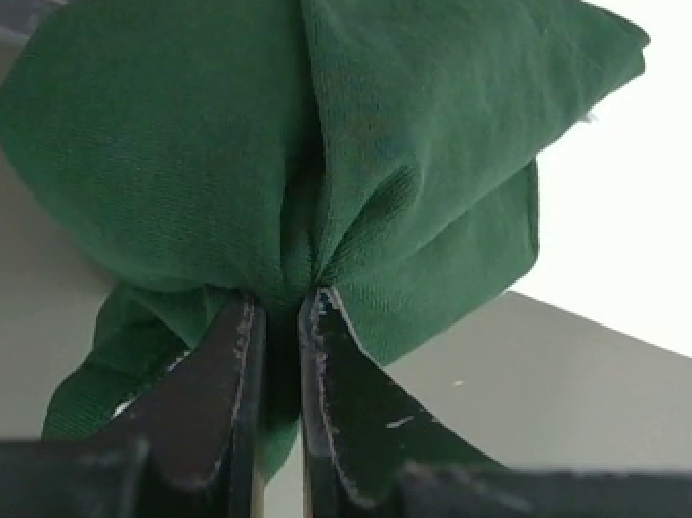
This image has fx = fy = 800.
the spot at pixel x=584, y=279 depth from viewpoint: 14.2in
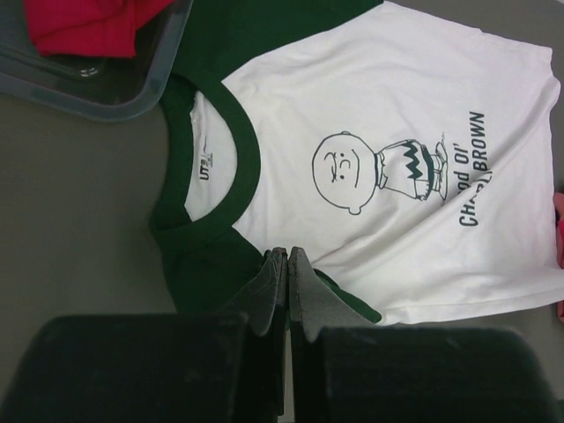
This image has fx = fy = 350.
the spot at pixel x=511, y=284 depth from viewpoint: 19.4in
